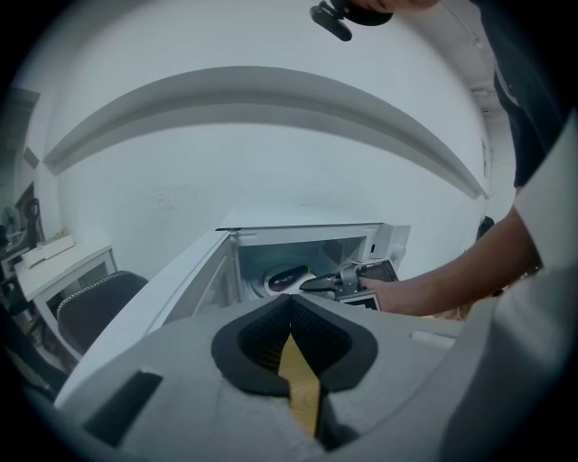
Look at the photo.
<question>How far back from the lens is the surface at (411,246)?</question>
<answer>approximately 33.6 in</answer>
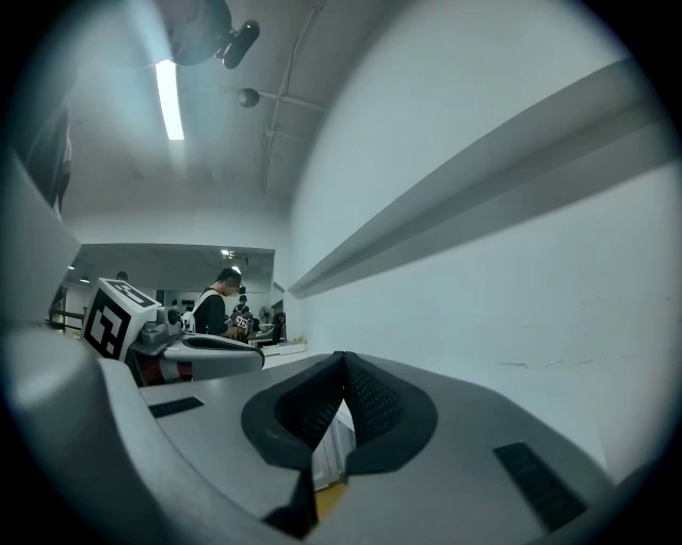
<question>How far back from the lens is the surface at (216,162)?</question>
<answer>approximately 69.0 in</answer>
